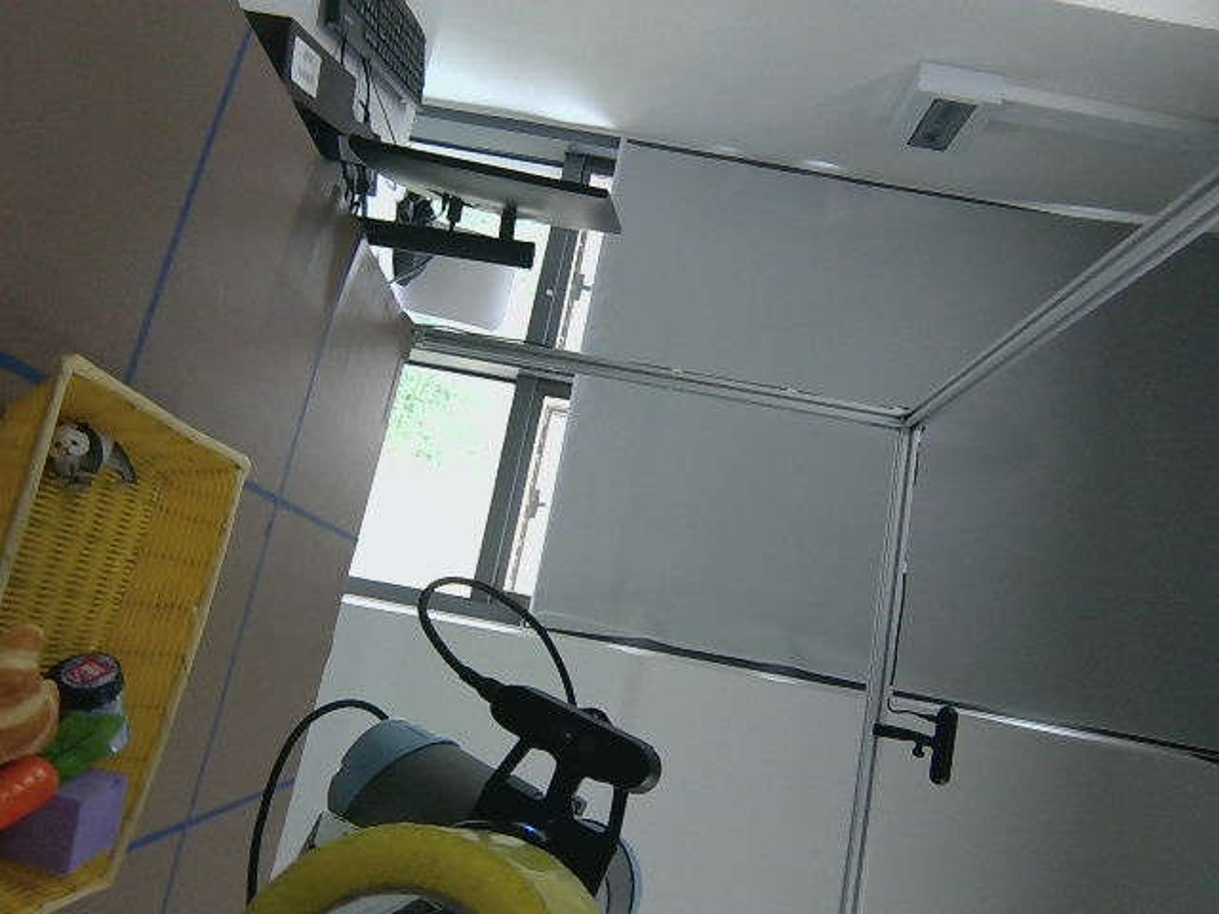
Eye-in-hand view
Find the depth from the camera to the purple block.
Roughly 67.8cm.
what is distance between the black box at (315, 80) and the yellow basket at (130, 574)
Roughly 63.8cm.
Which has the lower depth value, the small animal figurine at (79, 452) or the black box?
The small animal figurine.
